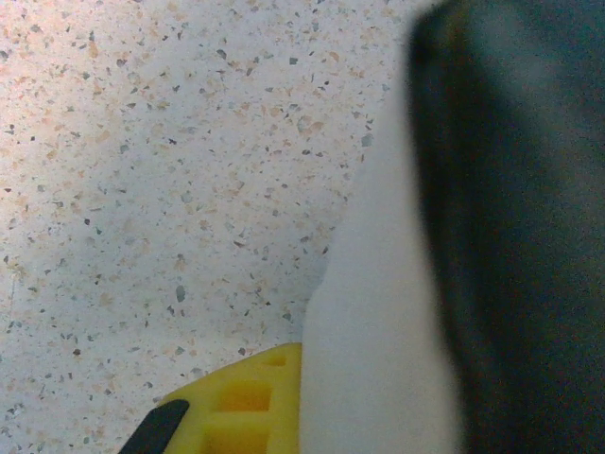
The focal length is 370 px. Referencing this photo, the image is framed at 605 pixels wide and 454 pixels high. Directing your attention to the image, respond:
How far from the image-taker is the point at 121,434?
12.7 centimetres

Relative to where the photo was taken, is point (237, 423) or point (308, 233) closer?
point (237, 423)

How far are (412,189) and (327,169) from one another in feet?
0.117

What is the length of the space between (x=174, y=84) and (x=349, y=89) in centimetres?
6.3

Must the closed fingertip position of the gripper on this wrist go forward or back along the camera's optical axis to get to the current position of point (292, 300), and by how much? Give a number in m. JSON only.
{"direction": "forward", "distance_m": 0.037}

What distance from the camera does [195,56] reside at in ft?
0.430

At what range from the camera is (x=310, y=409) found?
0.061 meters

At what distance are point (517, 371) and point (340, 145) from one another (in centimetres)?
10.6

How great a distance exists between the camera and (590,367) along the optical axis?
136 millimetres

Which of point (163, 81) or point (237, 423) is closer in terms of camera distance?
point (237, 423)

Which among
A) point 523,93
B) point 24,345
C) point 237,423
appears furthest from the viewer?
point 523,93

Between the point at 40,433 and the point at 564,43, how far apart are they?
0.253 metres

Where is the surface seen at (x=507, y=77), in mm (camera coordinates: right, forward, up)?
(85, 151, 62)

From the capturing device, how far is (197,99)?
13.1 centimetres

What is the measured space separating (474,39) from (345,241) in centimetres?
10.4

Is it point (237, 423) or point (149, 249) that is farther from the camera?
point (149, 249)

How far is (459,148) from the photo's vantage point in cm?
14.6

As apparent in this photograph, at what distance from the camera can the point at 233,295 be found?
0.424 ft

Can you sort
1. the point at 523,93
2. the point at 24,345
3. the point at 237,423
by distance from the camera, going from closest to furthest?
the point at 237,423 → the point at 24,345 → the point at 523,93

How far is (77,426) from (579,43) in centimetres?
24.7

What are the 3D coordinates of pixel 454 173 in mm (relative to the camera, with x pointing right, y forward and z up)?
(59, 144, 21)

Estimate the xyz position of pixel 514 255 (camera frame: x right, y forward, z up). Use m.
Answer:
(0.081, 0.140, -0.011)

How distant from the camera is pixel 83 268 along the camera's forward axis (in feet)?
0.421

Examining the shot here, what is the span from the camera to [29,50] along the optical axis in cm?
13.0

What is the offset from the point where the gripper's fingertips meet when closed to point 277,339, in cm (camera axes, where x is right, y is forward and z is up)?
(-1.0, 3.6, -0.5)

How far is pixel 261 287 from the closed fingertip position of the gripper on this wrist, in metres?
0.042

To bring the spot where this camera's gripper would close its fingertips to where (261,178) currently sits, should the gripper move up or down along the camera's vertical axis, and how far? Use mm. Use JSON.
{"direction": "up", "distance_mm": 51}
